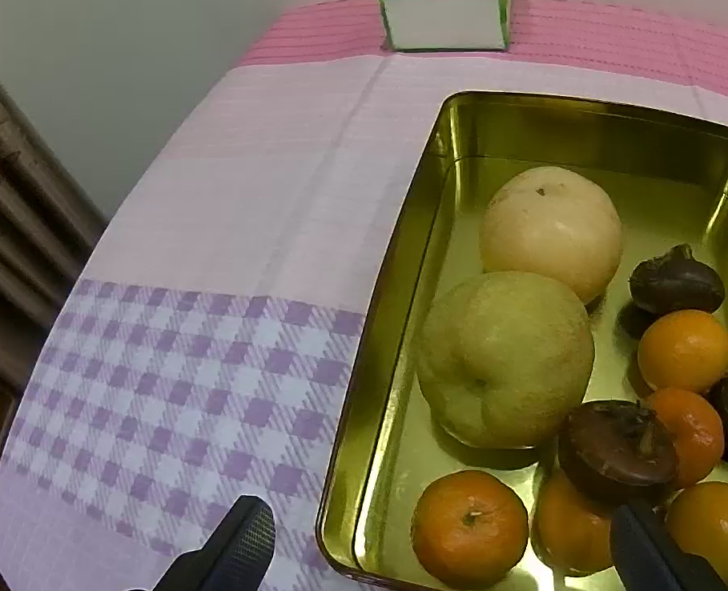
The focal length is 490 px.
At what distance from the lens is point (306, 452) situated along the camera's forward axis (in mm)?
199

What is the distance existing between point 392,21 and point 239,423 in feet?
1.025

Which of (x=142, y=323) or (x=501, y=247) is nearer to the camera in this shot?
(x=501, y=247)

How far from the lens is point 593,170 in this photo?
0.249 metres

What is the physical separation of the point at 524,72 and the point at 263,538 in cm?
34.1

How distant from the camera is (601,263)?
179 mm

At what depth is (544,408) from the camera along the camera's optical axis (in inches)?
5.57

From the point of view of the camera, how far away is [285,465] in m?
0.198

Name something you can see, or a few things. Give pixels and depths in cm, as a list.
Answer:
- gold metal tray (391, 323): 19.2 cm
- oranges (690, 436): 13.5 cm
- pale pear (551, 231): 18.0 cm
- green pear (507, 359): 14.2 cm

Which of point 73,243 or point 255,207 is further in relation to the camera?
point 73,243

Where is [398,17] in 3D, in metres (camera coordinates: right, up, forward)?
(0.018, 0.219, 0.343)

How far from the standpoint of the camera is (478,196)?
0.255 metres

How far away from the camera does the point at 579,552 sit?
0.128 meters

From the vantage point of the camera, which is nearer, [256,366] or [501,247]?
[501,247]

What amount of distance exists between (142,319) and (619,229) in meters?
0.251

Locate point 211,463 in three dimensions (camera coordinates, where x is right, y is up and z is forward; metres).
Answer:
(-0.071, -0.073, 0.207)

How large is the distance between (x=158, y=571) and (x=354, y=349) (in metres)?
0.138

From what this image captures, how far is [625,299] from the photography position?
0.202 m
